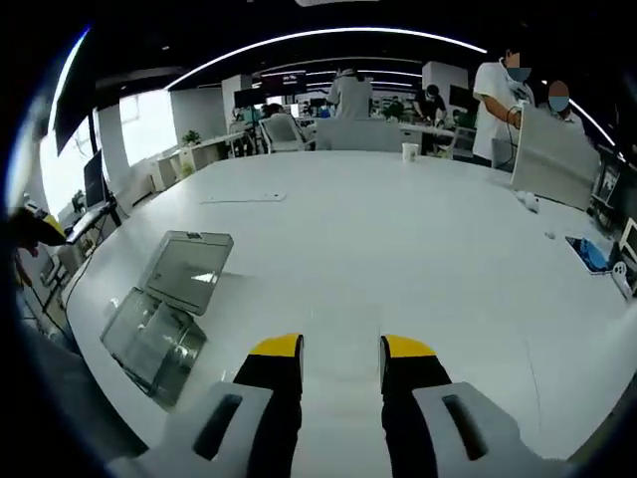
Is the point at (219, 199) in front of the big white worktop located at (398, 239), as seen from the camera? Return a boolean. false
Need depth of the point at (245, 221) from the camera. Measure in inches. 17.6 in
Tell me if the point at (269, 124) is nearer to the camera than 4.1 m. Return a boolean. true
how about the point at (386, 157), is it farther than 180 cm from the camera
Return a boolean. false
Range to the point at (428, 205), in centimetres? 47.8 cm
